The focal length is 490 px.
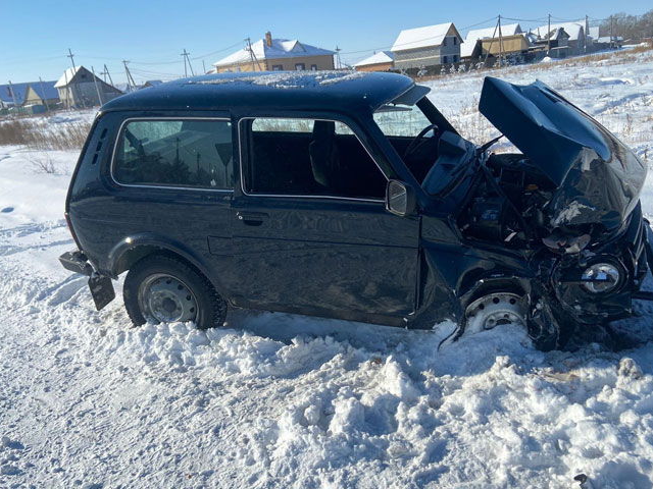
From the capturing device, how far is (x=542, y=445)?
8.62 ft

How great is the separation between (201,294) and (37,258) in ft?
10.6

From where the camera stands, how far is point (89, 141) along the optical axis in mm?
4001

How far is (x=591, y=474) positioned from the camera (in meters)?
2.39

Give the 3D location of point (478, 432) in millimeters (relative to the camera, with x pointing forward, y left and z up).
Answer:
(2814, -865, -1074)

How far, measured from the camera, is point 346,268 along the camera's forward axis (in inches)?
138

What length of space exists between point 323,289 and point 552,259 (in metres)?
1.56

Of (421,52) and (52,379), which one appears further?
(421,52)

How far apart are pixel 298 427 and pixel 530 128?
7.76 ft

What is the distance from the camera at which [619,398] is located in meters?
2.82

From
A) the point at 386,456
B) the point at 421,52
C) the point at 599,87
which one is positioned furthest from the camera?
the point at 421,52

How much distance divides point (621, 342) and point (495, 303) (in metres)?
1.00

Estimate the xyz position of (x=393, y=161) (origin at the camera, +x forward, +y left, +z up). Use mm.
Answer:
(3278, -444, 551)

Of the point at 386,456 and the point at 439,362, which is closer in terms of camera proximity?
the point at 386,456

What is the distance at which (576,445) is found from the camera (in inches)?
103

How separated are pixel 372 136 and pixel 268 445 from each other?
6.68 ft

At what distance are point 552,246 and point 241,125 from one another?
2.25 m

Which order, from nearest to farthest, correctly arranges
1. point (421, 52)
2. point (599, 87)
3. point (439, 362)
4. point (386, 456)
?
point (386, 456) → point (439, 362) → point (599, 87) → point (421, 52)

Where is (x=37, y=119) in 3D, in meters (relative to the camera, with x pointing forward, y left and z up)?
(34.44, 19.97, 8.63)

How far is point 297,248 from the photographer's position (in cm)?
356

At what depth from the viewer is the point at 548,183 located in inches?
166

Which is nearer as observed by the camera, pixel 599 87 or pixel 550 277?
pixel 550 277

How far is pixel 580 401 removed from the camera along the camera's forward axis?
9.55 feet
